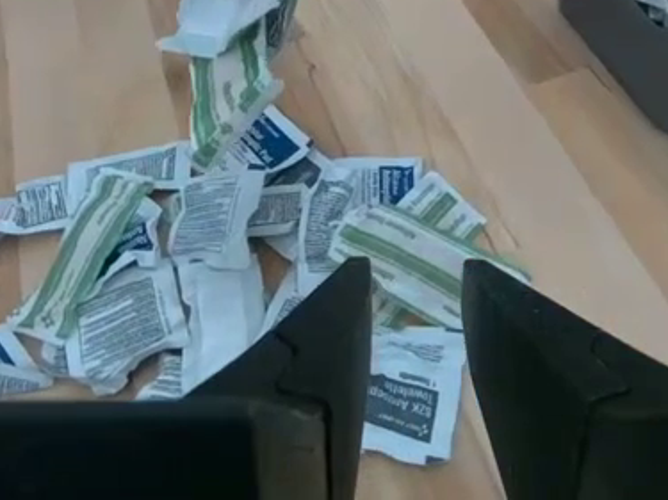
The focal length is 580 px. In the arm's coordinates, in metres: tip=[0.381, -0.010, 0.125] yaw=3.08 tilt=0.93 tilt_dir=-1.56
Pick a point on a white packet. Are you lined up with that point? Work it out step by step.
White packet: pixel (419, 351)
Where the gripper would land if lowered straight down: (420, 416)
Offset right in the image: about 0.001 m
Offset up in the image: about 0.024 m
Image right, in the arm's axes = (cos(yaw), sin(yaw)) = (cos(3.08), sin(3.08)) = (-0.998, 0.062)
Image up, in the arm's axes = (-sin(yaw), cos(yaw)) = (-0.062, -0.998)
Move = offset right * image right + offset up * image up = 0.001 * (-0.998, 0.062) + 0.024 * (-0.062, -0.998) = (-0.002, -0.024) m
Target = tip + move = (0.381, -0.010) + (-0.002, -0.024) = (0.379, -0.034) m
Length of the move = sqrt((-0.002)^2 + (-0.024)^2) = 0.024 m
Lined up (within 0.02 m)? 0.024 >= 0.02, so no
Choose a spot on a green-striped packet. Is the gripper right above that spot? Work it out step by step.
Green-striped packet: pixel (47, 314)
Where the gripper would land if lowered straight down: (420, 416)
Offset right in the image: about -0.158 m
Offset up in the image: about 0.042 m
Image right, in the arm's axes = (cos(yaw), sin(yaw)) = (cos(3.08), sin(3.08)) = (-0.998, 0.062)
Image up, in the arm's axes = (-sin(yaw), cos(yaw)) = (-0.062, -0.998)
Move = offset right * image right + offset up * image up = -0.158 * (-0.998, 0.062) + 0.042 * (-0.062, -0.998) = (0.155, -0.052) m
Target = tip + move = (0.381, -0.010) + (0.155, -0.052) = (0.536, -0.062) m
Length of the move = sqrt(0.155^2 + (-0.052)^2) = 0.163 m
Lined up (within 0.02 m)? 0.163 >= 0.02, so no
